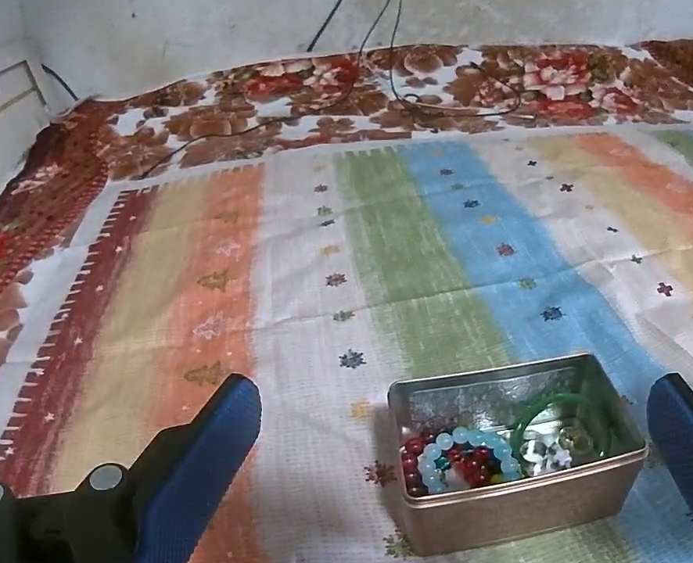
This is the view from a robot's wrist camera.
Euclidean the surface at (299,307)–the surface at (331,195) - 9.5 inches
closer one (the surface at (613,551), the surface at (299,307)) - The surface at (613,551)
the surface at (281,477) depth value - 12.6 inches
camera range gap the surface at (527,38) over the surface at (102,309) - 23.3 inches
the surface at (331,195) distance to camera - 26.4 inches
